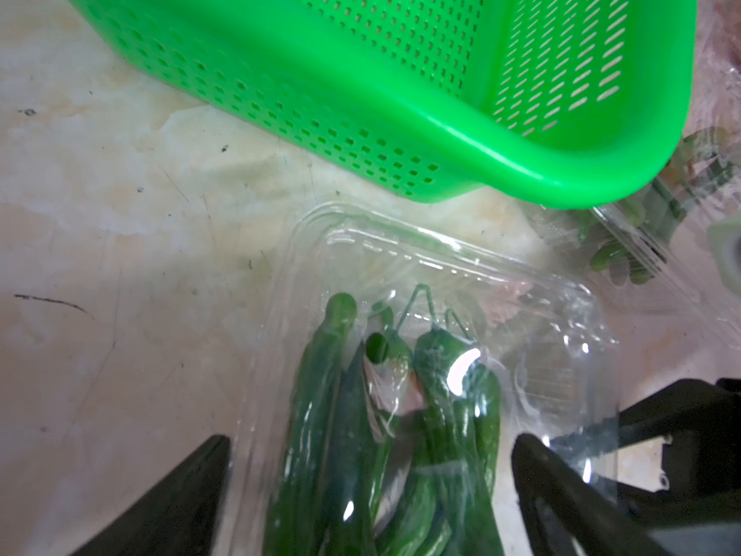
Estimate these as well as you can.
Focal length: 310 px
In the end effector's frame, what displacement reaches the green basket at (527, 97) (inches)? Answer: Travel 3.3 inches right, 3.6 inches up and 4.8 inches forward.
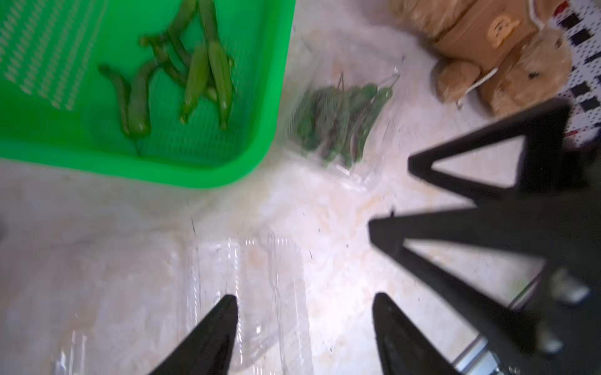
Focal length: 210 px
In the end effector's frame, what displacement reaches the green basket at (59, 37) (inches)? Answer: Travel 11.5 inches left, 4.9 inches up and 9.4 inches forward.
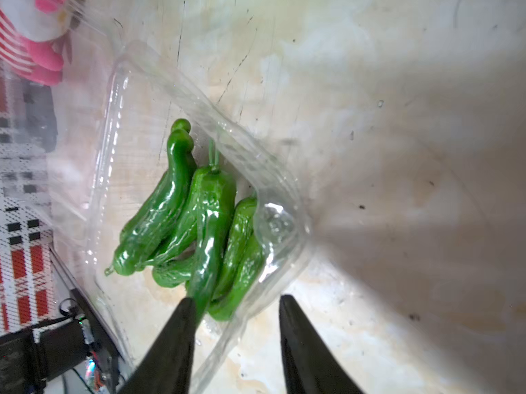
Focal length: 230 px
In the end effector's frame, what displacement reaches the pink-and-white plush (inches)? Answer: Travel 9.5 inches left, 5.0 inches up and 9.9 inches forward.
